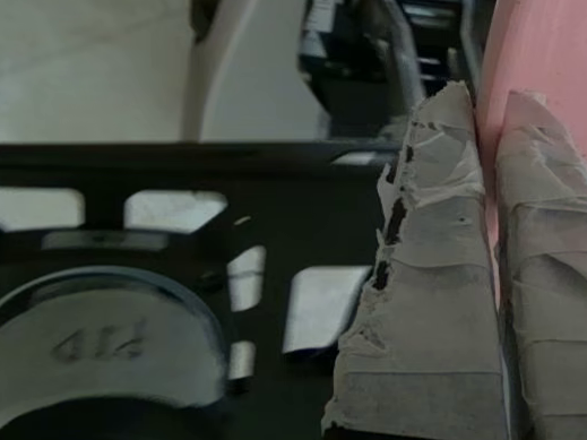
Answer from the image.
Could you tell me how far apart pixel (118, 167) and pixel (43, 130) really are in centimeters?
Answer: 102.8 cm
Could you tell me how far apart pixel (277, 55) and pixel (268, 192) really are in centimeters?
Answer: 69.9 cm
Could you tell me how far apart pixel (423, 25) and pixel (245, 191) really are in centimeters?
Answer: 74.9 cm
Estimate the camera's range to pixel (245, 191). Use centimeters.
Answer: 28.9 cm
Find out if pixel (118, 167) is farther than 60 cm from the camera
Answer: No
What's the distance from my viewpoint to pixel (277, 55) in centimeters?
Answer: 95.9 cm
